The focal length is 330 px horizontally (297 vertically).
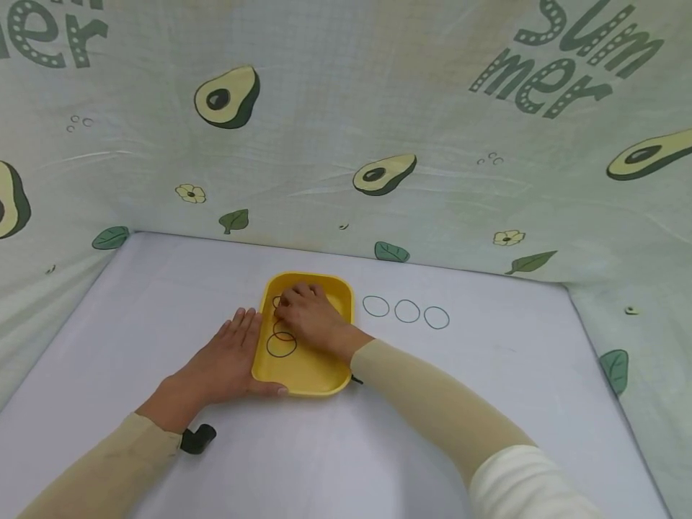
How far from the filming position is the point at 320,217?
25.77 inches

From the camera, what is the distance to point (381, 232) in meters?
0.69

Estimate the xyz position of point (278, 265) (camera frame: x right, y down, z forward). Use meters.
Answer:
(-0.152, 0.016, 0.733)

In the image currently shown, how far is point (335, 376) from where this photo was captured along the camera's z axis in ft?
1.87

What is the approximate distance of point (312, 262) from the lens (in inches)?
29.38

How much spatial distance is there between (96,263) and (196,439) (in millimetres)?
438

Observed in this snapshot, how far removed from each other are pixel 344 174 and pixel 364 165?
39 millimetres

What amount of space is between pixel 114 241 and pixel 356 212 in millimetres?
505

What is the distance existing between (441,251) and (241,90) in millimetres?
505

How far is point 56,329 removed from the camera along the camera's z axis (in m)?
0.54

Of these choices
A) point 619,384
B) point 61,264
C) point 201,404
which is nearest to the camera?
point 201,404

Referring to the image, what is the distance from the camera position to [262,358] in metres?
0.56

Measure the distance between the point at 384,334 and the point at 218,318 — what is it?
13.05 inches

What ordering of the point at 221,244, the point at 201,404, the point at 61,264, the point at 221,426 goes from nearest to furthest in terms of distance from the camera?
1. the point at 201,404
2. the point at 221,426
3. the point at 61,264
4. the point at 221,244

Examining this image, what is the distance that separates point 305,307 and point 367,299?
0.580 feet

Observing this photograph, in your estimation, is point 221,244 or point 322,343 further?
point 221,244

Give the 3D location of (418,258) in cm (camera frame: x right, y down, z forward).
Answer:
(16.0, -0.3, 75.1)

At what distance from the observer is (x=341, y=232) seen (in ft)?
2.27

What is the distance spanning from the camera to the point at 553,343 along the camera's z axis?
0.67 m

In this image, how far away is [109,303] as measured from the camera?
59.7 centimetres

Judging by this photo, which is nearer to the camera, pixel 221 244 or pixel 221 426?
pixel 221 426

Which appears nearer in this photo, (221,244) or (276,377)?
(276,377)

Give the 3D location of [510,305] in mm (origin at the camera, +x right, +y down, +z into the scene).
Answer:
(340, 106, 719)
